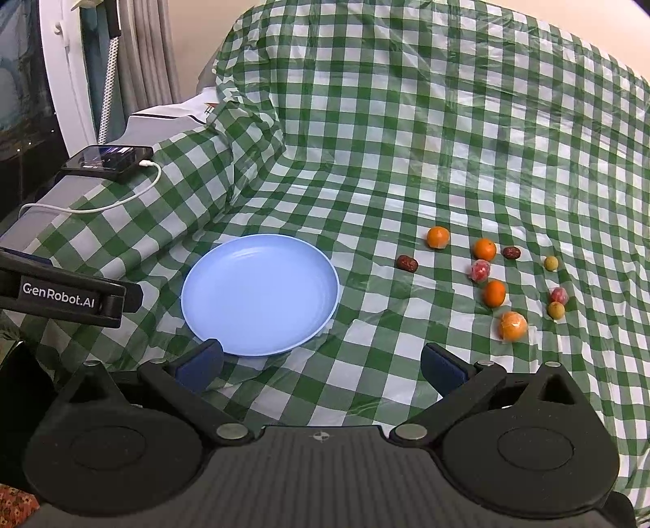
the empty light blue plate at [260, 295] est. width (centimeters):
19.9
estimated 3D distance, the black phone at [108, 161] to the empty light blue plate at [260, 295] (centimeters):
29.4
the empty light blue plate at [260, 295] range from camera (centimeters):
38.5
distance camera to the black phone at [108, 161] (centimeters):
32.8
